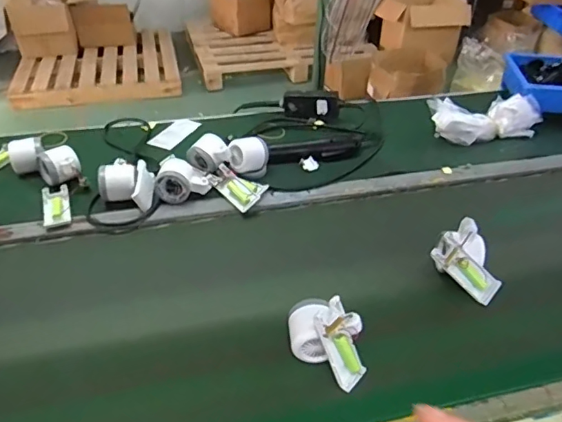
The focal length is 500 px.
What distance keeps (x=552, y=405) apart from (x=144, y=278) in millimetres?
542

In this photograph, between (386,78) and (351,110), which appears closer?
(351,110)

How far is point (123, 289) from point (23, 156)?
0.344m

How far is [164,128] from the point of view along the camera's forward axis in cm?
104.3

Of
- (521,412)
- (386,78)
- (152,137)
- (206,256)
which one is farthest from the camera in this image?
(386,78)

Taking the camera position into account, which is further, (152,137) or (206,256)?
(152,137)

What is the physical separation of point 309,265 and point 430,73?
217.6 centimetres

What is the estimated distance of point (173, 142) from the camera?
1.023 metres

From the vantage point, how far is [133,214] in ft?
2.626

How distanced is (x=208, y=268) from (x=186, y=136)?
37.6 centimetres

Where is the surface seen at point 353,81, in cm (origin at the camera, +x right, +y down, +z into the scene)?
(40.6, -71.9, 279.2)

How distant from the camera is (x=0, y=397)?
0.565 m

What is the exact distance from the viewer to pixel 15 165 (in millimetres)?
876

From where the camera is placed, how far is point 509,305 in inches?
25.78

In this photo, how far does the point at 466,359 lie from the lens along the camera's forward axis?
2.099ft

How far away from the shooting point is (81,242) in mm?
757

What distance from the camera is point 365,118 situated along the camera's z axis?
105.5 centimetres

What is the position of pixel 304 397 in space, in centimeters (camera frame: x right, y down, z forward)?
(2.8, 22.3, 59.3)

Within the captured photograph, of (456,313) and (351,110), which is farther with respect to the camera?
(351,110)

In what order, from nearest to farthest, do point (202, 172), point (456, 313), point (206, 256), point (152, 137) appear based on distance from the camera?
point (456, 313)
point (206, 256)
point (202, 172)
point (152, 137)

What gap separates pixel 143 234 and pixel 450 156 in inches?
24.55

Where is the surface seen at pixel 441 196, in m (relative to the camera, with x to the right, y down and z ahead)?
(0.272, -0.025, 0.850)

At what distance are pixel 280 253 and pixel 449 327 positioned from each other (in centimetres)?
27.5
